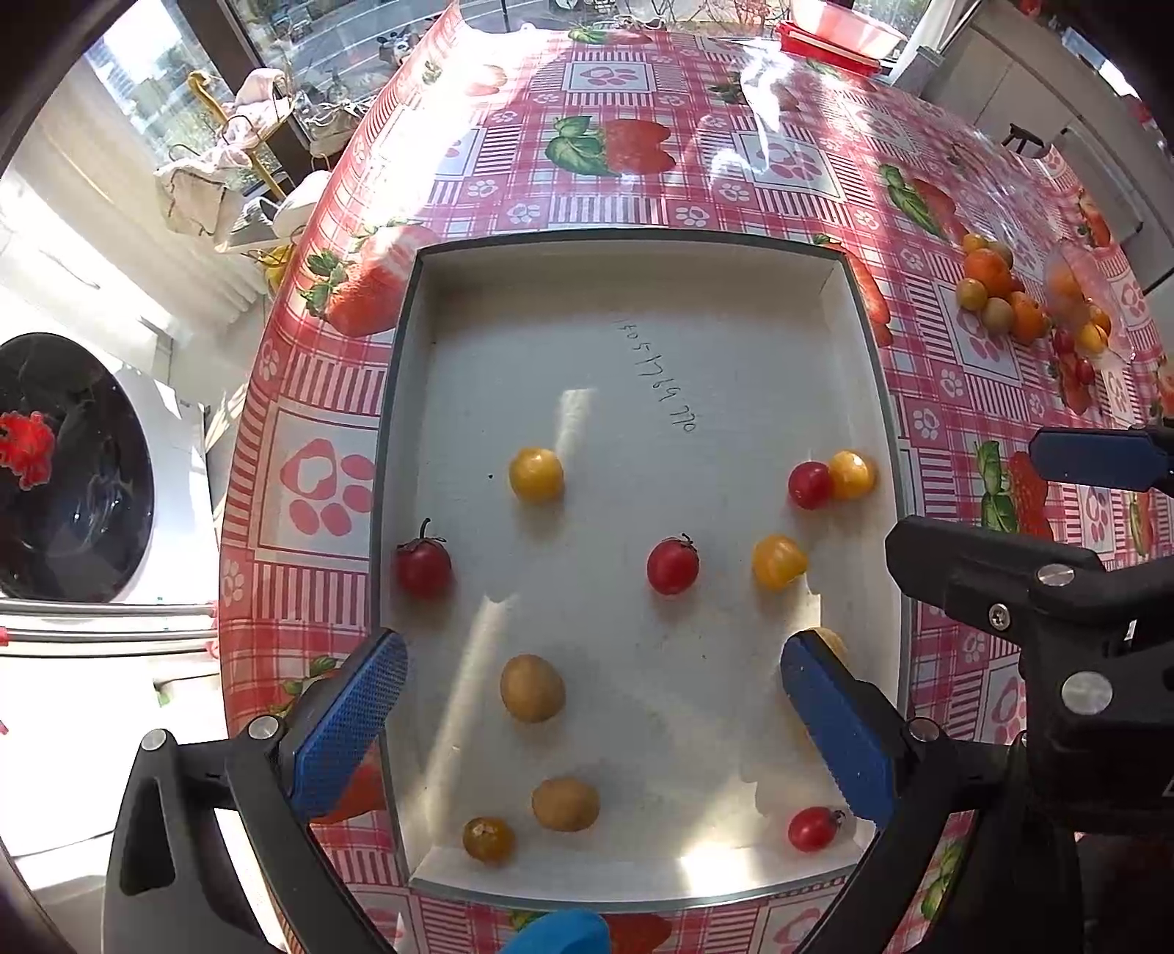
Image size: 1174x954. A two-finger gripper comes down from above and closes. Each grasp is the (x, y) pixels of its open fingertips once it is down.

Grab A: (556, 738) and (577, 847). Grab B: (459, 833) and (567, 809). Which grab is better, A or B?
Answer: A

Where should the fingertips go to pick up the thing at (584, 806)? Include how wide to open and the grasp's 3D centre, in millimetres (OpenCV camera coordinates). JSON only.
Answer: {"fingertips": [[566, 751], [568, 836]], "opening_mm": 44, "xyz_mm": [-10, 126, 163]}

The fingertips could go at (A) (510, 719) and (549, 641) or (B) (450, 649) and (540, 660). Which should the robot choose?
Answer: A

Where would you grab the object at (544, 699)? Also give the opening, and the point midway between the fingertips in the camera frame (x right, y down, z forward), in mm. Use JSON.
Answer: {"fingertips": [[486, 648], [586, 715]], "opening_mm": 49, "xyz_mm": [-22, 74, 173]}

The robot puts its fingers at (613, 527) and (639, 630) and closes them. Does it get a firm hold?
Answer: No

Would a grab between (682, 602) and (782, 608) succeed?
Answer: No

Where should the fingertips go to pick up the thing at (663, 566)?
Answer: [[658, 517], [683, 619]]

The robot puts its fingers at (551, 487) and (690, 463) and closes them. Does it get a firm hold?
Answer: No

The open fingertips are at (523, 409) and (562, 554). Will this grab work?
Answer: Yes

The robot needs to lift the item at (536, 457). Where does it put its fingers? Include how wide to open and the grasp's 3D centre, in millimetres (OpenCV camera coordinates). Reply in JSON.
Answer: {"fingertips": [[495, 506], [583, 453]], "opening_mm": 44, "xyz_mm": [-22, -9, 189]}

